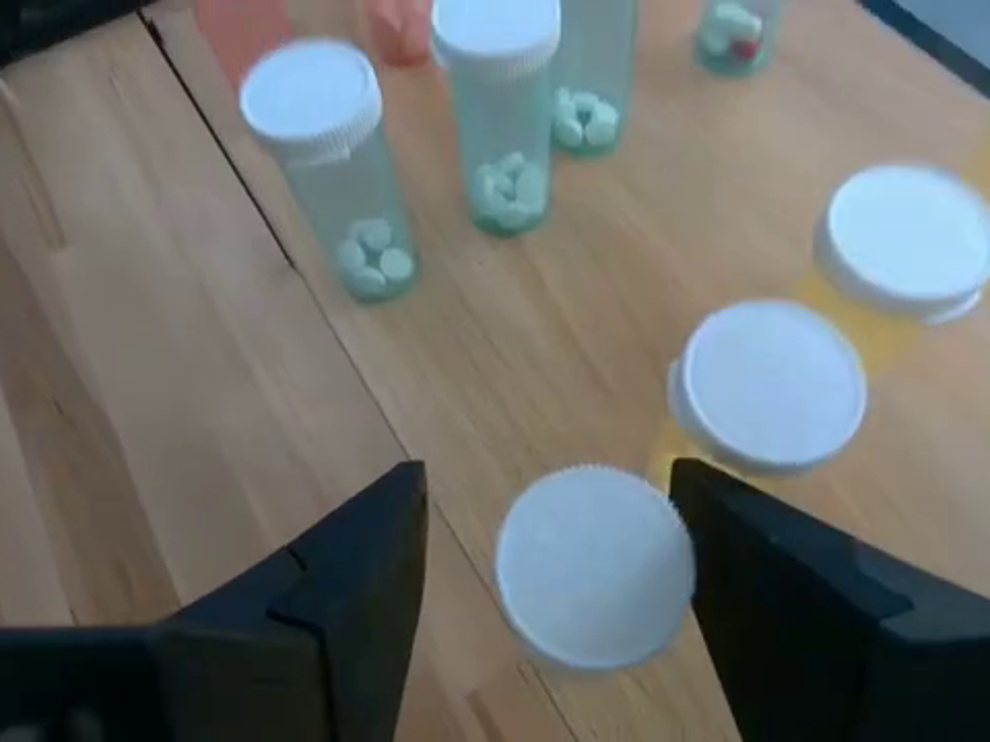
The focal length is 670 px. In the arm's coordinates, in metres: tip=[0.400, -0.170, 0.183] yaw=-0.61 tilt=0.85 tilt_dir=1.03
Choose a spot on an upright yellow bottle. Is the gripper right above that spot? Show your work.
Upright yellow bottle: at (601, 567)
Going straight down, the gripper lands at: (555, 627)
Offset right in the image ≈ 0.004 m
Offset up in the image ≈ -0.018 m (measured in the arm's xy plane; from this camera angle, the point appears above the landing spot)
Image right, in the arm's axes = (cos(yaw), sin(yaw)) = (cos(-0.61), sin(-0.61)) = (0.820, -0.573)
Image up, in the arm's axes = (-sin(yaw), cos(yaw)) = (0.573, 0.820)
Move = offset right × image right + offset up × image up = 0.004 × (0.820, -0.573) + (-0.018) × (0.573, 0.820) = (-0.007, -0.017) m
New position = tip + move = (0.400, -0.170) + (-0.007, -0.017) = (0.393, -0.187) m
Distance to move = √((-0.007)² + (-0.017)²) = 0.018 m
Lined up (within 0.02 m)? 0.018 < 0.02, so yes
